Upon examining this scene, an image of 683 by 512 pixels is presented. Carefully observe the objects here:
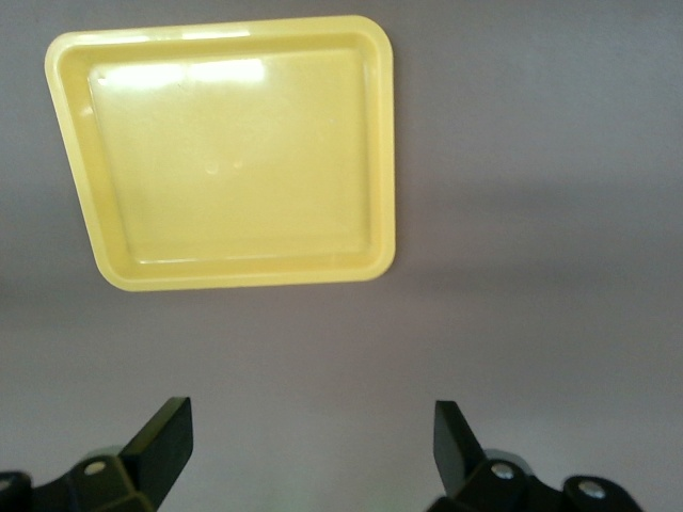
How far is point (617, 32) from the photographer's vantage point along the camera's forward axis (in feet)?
1.328

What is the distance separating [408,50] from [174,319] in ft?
1.341

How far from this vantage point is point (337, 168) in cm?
45.0

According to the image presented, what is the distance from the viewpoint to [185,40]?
1.280 ft

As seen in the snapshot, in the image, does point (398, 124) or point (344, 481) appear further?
point (344, 481)

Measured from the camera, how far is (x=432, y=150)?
1.455 ft

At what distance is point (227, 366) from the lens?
535 millimetres

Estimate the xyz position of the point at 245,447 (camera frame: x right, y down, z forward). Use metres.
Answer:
(-0.138, 0.268, 0.578)

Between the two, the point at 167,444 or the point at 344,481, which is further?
the point at 344,481

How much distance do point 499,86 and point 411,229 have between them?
6.85 inches

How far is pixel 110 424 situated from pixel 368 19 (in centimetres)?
59.9

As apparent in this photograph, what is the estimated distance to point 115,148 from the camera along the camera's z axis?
1.457 feet

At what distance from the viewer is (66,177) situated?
0.455m

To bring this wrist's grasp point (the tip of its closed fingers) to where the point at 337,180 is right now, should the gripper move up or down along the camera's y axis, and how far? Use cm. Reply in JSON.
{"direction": "up", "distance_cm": 14.4}

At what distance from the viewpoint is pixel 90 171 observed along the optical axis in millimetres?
431

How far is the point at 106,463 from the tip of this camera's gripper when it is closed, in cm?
7.6

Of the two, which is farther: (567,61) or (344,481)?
(344,481)

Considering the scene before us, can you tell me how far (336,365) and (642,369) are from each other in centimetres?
39.8

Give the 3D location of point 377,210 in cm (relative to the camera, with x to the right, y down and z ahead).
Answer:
(3.6, -5.1, 45.3)

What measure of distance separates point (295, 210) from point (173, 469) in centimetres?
35.5

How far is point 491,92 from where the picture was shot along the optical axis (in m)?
0.424

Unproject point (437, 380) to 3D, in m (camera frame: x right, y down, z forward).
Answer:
(0.121, 0.160, 0.539)

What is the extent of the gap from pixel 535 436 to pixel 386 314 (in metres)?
0.285

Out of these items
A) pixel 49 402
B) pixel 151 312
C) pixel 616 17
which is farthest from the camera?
pixel 49 402

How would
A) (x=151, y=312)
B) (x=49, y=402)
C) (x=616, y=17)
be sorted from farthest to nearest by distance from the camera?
1. (x=49, y=402)
2. (x=151, y=312)
3. (x=616, y=17)

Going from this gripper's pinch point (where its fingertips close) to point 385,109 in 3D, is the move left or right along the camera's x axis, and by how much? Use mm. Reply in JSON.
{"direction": "right", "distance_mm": 52}

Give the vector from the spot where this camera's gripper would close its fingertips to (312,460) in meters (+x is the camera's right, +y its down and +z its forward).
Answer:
(-0.035, 0.229, 0.421)
